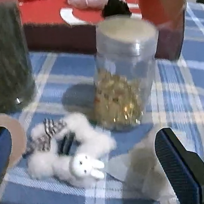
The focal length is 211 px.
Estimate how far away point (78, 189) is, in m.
0.12
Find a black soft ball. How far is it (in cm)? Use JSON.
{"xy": [116, 7], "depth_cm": 30.2}
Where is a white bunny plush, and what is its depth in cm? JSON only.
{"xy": [70, 159], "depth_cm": 12.7}
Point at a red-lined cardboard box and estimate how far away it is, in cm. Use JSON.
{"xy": [169, 26], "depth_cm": 19.8}
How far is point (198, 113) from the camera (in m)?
0.16
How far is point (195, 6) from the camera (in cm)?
39.3
